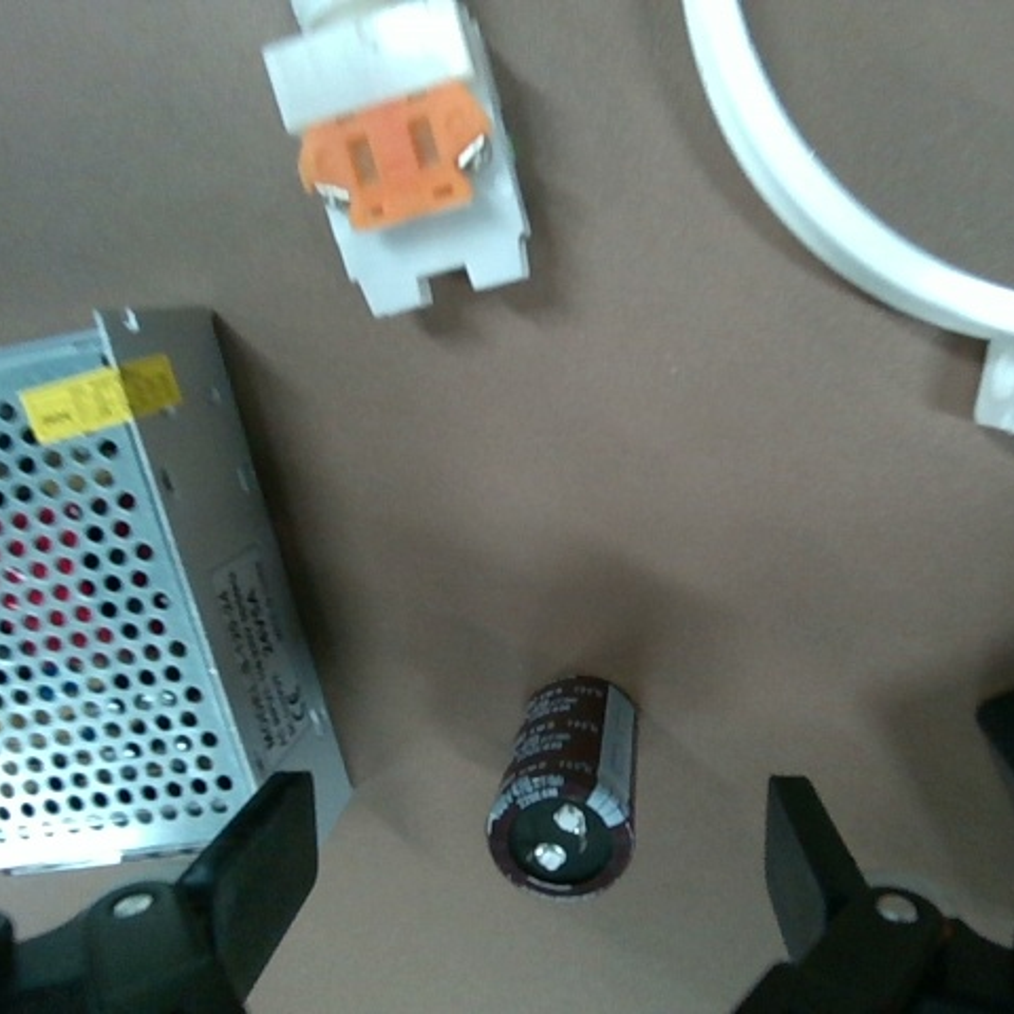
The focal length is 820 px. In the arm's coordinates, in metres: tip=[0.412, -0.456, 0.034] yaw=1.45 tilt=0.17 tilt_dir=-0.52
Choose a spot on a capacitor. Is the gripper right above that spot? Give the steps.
Capacitor: pixel (562, 780)
Going straight down, the gripper lands at: (540, 825)
Offset right in the image ≈ 0.005 m
Offset up in the image ≈ 0.012 m
Image right, in the arm's axes = (cos(yaw), sin(yaw)) = (cos(1.45), sin(1.45)) = (0.121, 0.993)
Image up, in the arm's axes = (-sin(yaw), cos(yaw)) = (-0.993, 0.121)
Move = offset right × image right + offset up × image up = 0.005 × (0.121, 0.993) + 0.012 × (-0.993, 0.121) = (-0.011, 0.006) m
Goal = tip + move = (0.412, -0.456) + (-0.011, 0.006) = (0.401, -0.450) m
Length of the move = √((-0.011)² + 0.006²) = 0.013 m
Lined up (within 0.02 m)? 0.013 < 0.02, so yes
